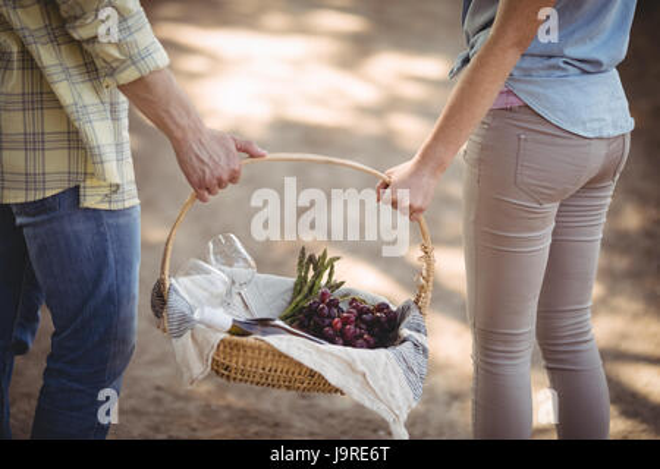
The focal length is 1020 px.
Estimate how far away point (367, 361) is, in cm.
177.4
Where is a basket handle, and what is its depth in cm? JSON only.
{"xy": [313, 159], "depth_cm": 188.7}
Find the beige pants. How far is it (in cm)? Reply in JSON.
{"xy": [534, 268], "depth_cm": 191.3}
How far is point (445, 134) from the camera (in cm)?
186.0
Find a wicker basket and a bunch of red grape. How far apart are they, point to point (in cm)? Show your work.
Wicker basket: pixel (263, 353), depth: about 176.6 cm
Bunch of red grape: pixel (349, 321), depth: about 188.0 cm
Difference across the image: about 15.9 cm
Depth difference = 188.0 - 176.6 = 11.4 cm
Distance = sqrt(difference across the image^2 + depth difference^2) = sqrt(15.9^2 + 11.4^2) = 19.6 cm
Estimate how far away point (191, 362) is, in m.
1.765
